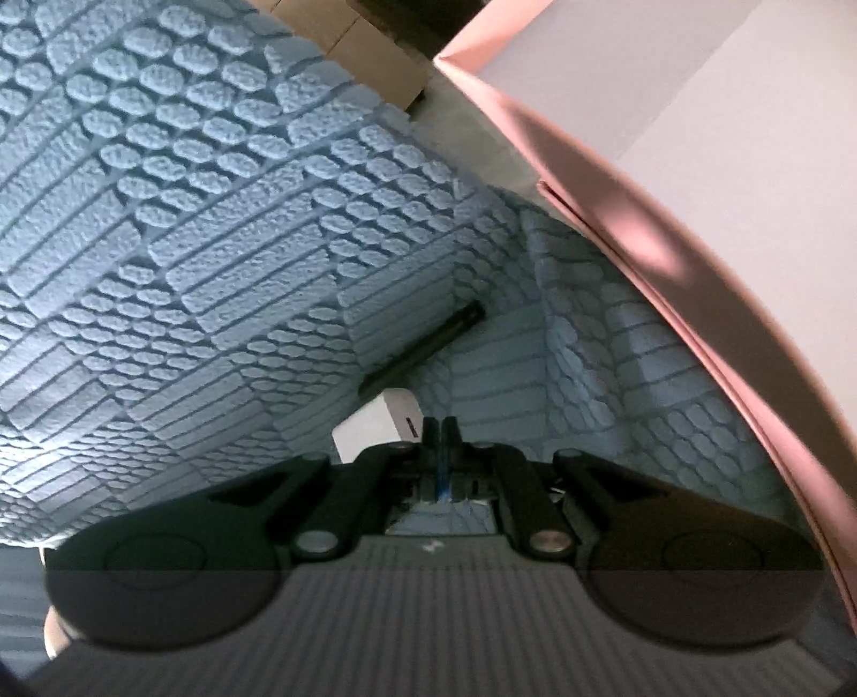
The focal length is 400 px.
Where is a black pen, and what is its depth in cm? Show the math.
Location: (428, 343)
Edge pixels: (360, 398), (484, 308)
Span in pixels = √((484 - 360)² + (398 - 308)²) = 153 px
Actual span ≈ 10.4 cm
Distance = focal length × actual span / span in pixels = 400 × 10.4 / 153 = 27.2 cm
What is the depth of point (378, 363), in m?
0.26
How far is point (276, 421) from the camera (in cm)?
24.1
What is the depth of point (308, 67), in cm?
11.3
